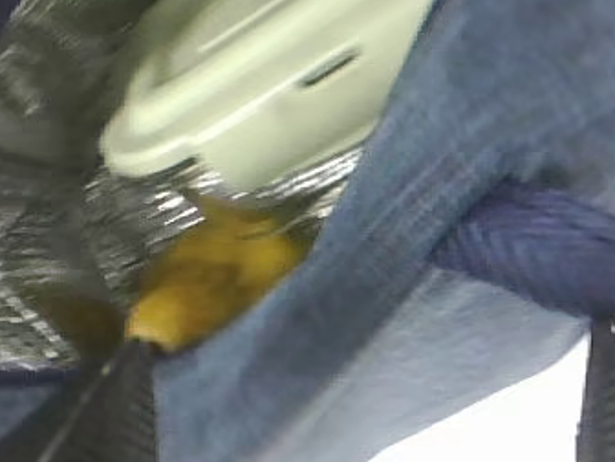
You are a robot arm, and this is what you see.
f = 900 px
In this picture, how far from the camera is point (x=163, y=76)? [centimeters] 25.6 centimeters.
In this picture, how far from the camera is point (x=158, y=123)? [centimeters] 24.9 centimeters.
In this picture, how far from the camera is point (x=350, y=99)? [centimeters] 24.1 centimeters.
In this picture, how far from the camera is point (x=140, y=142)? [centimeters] 25.1 centimeters.
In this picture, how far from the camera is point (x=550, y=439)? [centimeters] 31.2 centimeters.
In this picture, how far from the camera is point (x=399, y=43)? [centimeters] 23.4 centimeters.
